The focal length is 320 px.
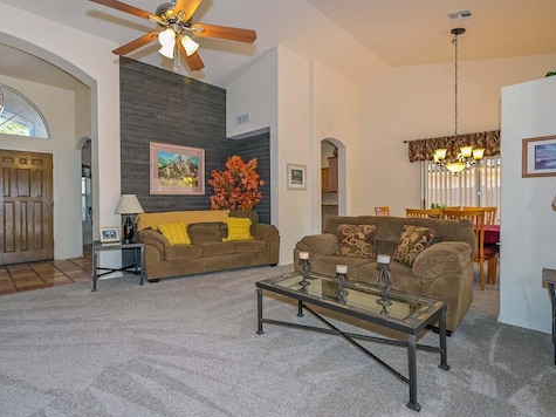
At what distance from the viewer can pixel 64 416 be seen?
1.55m

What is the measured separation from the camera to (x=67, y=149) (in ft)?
19.2

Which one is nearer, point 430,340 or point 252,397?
point 252,397

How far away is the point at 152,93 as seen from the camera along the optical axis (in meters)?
5.24

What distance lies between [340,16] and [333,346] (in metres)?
4.66

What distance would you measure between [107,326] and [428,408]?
8.17ft

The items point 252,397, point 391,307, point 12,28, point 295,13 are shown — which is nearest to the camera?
point 252,397

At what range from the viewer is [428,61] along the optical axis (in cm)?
673

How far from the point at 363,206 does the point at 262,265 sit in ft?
11.1

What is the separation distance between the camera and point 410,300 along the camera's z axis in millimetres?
2352

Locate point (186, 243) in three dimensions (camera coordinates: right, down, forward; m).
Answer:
(-1.42, 0.52, 4.75)

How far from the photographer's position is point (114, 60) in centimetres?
464

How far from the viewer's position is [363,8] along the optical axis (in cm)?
466

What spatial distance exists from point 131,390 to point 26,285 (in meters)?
3.34

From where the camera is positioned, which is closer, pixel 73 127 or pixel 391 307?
pixel 391 307

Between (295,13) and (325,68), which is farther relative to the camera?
(325,68)

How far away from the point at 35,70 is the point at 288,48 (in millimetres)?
4363

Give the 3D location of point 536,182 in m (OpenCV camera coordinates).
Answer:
(2.15, -0.23, 2.97)

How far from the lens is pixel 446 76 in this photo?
6798 mm

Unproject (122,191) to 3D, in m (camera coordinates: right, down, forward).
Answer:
(-2.52, -0.28, 4.86)

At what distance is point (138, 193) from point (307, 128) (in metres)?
3.31

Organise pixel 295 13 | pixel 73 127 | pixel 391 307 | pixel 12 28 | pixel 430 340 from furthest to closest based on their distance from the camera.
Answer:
1. pixel 73 127
2. pixel 295 13
3. pixel 12 28
4. pixel 430 340
5. pixel 391 307

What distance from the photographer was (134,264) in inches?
190
